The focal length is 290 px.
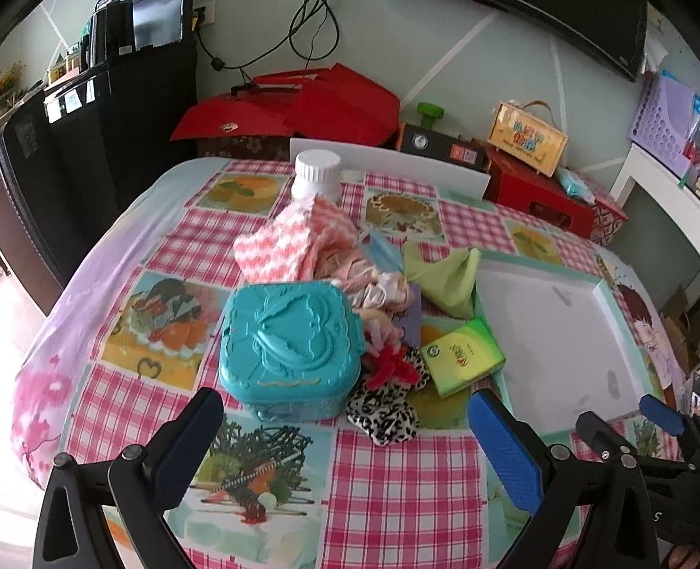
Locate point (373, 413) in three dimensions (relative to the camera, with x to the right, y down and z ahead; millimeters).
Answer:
(16, 87, 182)

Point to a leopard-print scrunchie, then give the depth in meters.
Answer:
(383, 415), 0.181 meters

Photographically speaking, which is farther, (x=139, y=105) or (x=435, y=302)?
(x=139, y=105)

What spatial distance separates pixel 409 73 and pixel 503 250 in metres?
0.567

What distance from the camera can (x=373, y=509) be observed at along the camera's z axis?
6.23 inches

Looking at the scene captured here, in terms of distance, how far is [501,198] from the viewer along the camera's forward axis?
553 millimetres

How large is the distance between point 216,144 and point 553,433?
0.847 m

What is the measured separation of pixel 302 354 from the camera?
0.492 ft

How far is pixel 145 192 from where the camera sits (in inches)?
15.14

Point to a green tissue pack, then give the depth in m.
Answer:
(463,356), 0.217 m

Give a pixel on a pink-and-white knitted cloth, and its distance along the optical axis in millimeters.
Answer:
(289,243), 244 millimeters

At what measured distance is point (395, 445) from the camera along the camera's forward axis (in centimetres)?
19.7

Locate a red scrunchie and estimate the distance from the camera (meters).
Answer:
(392,368), 0.172 meters

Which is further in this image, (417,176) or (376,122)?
(417,176)

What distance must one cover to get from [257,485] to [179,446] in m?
0.137

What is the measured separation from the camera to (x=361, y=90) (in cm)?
55.1

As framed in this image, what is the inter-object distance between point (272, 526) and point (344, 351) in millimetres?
136

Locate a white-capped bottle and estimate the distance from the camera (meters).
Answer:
(317,177), 0.284 meters

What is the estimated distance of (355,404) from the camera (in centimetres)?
18.9

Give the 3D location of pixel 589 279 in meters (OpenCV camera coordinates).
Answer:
(0.388, -0.017, 0.350)

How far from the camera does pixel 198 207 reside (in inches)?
14.23

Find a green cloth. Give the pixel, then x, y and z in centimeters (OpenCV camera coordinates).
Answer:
(449,276), at (10.0, -0.9, 28.0)

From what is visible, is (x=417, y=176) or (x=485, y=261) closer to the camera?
(x=485, y=261)
